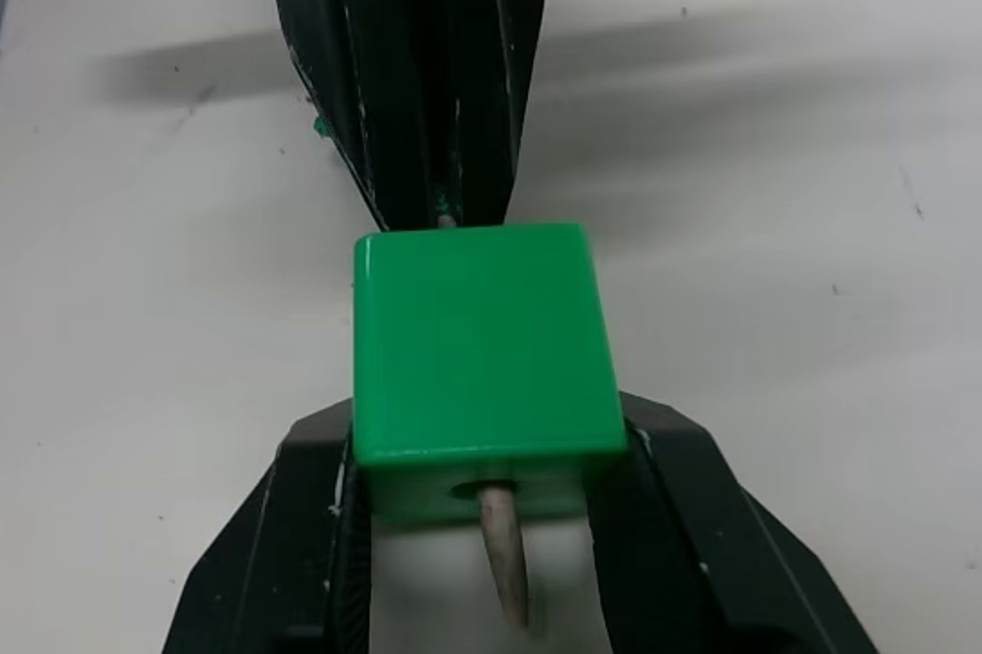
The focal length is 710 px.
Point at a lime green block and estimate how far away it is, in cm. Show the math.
Pixel: (483, 368)
Edges: (356, 381), (612, 366)
Size in the image = √((612 − 356)² + (381 − 366)²) = 256 px
Real size ≈ 2.7 cm
Depth = focal length × real size / size in the image = 710 × 2.7 / 256 = 7.5 cm
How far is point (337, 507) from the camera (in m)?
0.067
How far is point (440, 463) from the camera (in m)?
0.073
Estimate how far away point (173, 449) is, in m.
0.109
